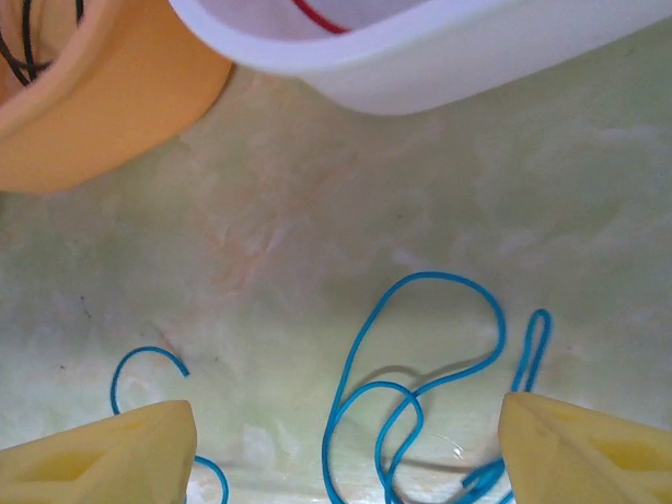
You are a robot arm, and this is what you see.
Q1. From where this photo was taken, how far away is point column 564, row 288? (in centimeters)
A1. 12.0 cm

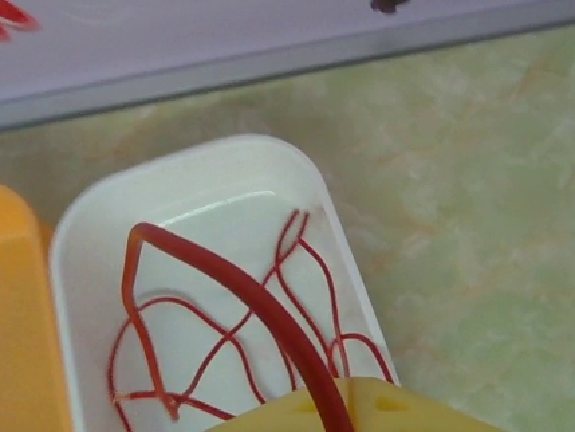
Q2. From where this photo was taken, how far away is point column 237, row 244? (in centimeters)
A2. 36.3 cm

